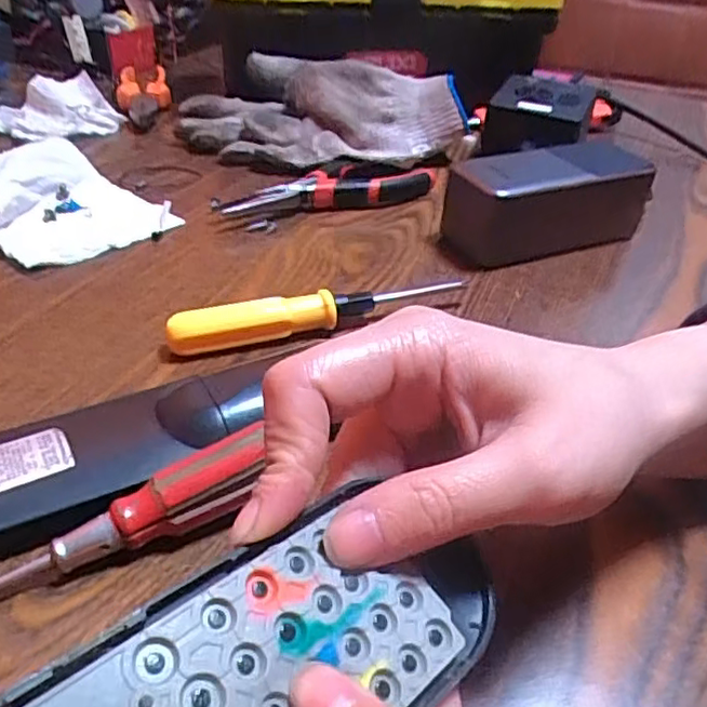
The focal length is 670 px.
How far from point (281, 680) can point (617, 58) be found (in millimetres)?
1169

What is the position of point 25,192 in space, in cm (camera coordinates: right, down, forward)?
(-20.5, -10.0, 41.8)

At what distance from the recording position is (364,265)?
41.1 cm

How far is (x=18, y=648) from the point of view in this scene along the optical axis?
20.3 centimetres

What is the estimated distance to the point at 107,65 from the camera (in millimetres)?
655

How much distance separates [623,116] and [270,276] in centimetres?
40.8

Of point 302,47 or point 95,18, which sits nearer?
point 302,47

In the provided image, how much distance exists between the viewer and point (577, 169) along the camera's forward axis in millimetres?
413

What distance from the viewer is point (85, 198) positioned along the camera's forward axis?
444 mm

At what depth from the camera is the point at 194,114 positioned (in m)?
0.52

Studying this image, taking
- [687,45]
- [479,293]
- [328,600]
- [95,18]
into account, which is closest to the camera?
[328,600]

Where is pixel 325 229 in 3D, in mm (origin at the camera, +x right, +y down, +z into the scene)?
(-18, -82, 442)

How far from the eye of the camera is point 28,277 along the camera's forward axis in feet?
1.20

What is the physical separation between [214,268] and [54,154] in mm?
161

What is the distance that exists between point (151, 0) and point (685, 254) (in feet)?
1.89

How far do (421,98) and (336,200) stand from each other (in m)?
0.14

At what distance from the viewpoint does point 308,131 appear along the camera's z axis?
51.0 centimetres

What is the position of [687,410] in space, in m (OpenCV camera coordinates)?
(0.096, 0.016, 0.193)

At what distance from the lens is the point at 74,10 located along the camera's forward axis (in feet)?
2.09

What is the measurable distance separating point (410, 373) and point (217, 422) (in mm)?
118

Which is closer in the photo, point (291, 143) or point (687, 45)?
point (291, 143)

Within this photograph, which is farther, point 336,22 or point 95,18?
point 95,18

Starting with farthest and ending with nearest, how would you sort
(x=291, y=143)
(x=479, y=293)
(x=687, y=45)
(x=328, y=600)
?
(x=687, y=45) → (x=291, y=143) → (x=479, y=293) → (x=328, y=600)
